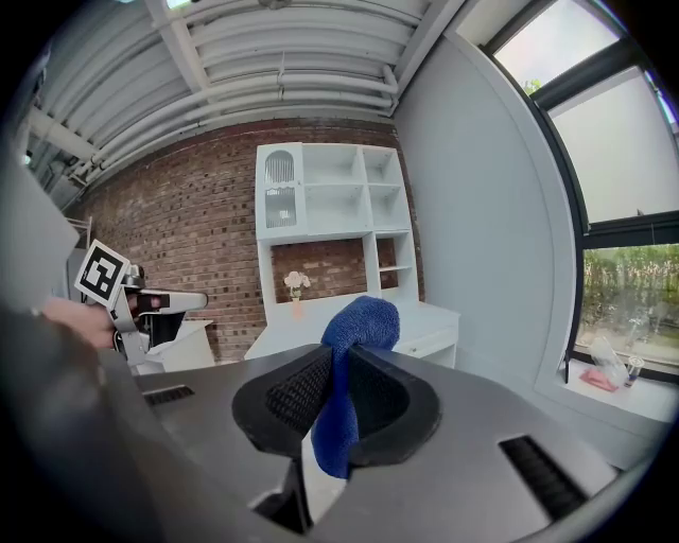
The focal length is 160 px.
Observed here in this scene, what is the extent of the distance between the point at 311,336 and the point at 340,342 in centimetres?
68.3

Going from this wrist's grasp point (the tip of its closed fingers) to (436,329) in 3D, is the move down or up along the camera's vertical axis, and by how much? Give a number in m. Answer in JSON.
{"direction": "down", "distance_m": 0.244}

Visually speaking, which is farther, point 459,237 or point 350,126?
point 350,126

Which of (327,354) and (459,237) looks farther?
(459,237)

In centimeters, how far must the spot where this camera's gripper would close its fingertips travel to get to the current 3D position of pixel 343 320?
1.7

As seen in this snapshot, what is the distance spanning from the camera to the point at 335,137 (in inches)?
49.70

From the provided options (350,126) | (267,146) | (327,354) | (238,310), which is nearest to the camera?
(327,354)

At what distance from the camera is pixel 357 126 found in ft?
4.262

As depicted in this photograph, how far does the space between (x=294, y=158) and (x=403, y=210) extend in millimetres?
812

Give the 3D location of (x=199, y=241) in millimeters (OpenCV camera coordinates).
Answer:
(-1176, -211, 1070)

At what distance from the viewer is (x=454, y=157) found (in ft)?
2.689

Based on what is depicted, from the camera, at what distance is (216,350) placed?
1084 mm

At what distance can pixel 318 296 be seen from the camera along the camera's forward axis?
4.073 ft

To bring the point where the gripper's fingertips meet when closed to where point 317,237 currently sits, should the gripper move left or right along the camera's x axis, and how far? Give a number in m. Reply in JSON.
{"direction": "left", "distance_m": 0.147}

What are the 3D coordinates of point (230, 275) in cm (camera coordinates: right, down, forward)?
(-87.3, 6.7, 111.6)

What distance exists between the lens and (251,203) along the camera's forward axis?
114.3cm

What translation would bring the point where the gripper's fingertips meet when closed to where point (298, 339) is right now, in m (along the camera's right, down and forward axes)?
(-0.190, 0.281, 0.574)

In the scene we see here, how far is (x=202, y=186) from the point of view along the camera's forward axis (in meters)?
1.061

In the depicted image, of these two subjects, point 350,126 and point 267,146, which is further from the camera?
point 350,126

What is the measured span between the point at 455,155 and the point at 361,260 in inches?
40.86

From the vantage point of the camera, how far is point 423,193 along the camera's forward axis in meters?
1.194

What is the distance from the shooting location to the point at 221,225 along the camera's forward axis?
1101 mm

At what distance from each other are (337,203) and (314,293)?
0.727m

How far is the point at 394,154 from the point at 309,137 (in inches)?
31.06

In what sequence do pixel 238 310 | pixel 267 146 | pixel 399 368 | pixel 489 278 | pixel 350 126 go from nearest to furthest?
1. pixel 399 368
2. pixel 489 278
3. pixel 267 146
4. pixel 238 310
5. pixel 350 126

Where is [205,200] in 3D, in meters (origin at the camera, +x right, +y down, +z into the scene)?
(-1.167, -0.562, 1.072)

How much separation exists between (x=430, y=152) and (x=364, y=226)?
82.4 centimetres
